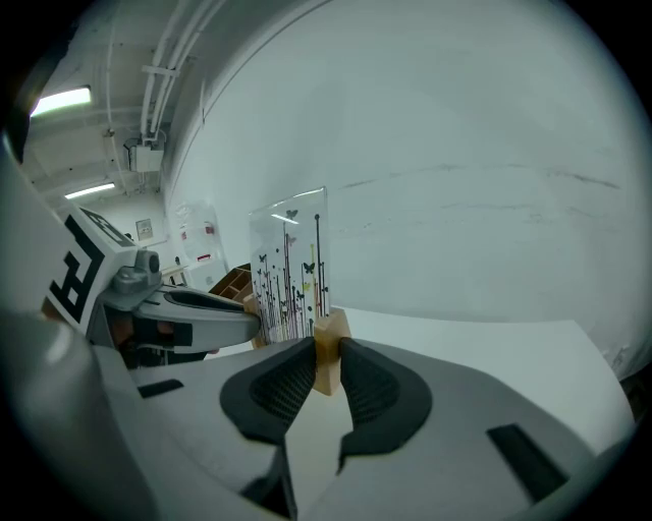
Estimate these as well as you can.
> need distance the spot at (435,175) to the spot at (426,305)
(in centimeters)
Best guess: 37.2 cm.
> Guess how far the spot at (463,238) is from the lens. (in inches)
Estimated at 12.6 in.
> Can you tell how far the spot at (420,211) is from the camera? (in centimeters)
About 36.4 cm.
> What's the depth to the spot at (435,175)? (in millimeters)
The camera is 316 mm from the spot at (435,175).
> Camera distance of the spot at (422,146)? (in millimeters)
Roughly 308 mm.
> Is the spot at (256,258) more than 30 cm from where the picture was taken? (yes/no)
No
